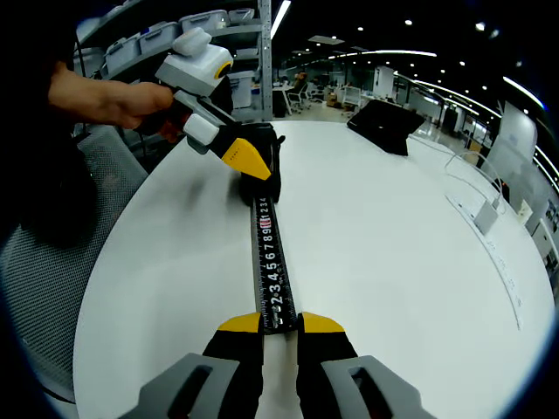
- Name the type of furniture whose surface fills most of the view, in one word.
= Table
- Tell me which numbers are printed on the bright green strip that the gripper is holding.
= The strip with numbers on it is black, not bright green, and its visible numbers include 2, 3, 4, 5 and 6.
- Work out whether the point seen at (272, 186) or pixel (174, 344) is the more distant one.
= point seen at (272, 186)
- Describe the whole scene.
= A gripper with yellow-marked fingers is at the end of a black measuring strip pulled out across a white surface, while a hand holds a second white, grey and yellow gripper at the other end. Behind them is a large office-like room with a dark ceiling, bright lights, chairs and metal shelves holding bins.
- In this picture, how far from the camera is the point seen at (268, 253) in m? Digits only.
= 0.149
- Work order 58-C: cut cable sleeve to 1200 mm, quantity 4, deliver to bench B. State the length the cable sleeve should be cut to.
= 1200 mm
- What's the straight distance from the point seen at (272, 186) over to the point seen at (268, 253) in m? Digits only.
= 0.084
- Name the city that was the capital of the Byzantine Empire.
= Constantinople
